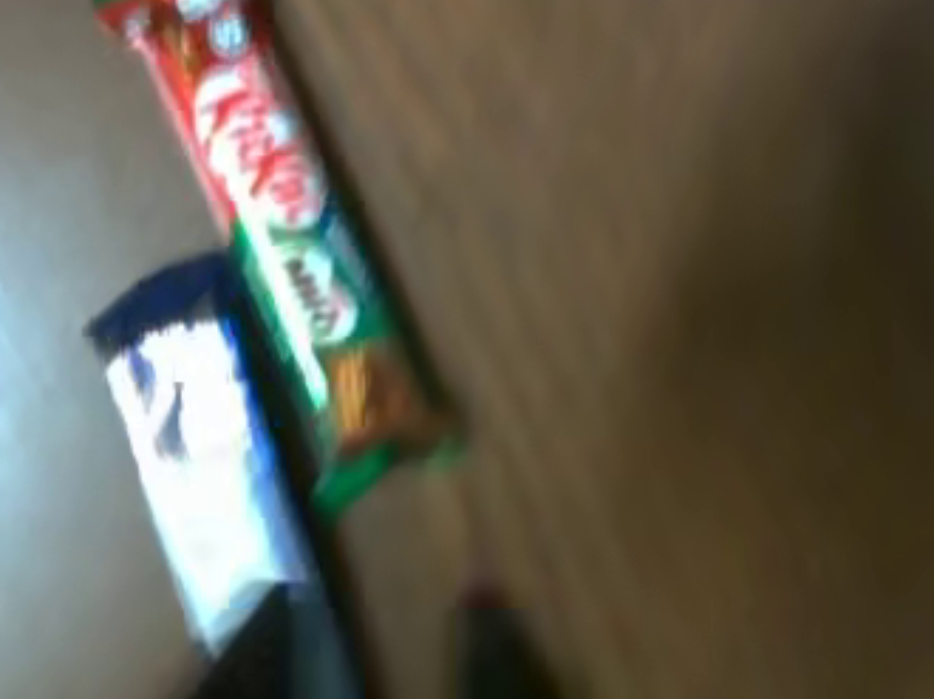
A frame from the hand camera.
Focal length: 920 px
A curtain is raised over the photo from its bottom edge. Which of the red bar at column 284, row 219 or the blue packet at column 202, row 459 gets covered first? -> The blue packet.
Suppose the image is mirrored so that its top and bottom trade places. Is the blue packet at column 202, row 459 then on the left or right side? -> Left.
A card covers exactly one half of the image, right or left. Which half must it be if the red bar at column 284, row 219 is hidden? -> Left.
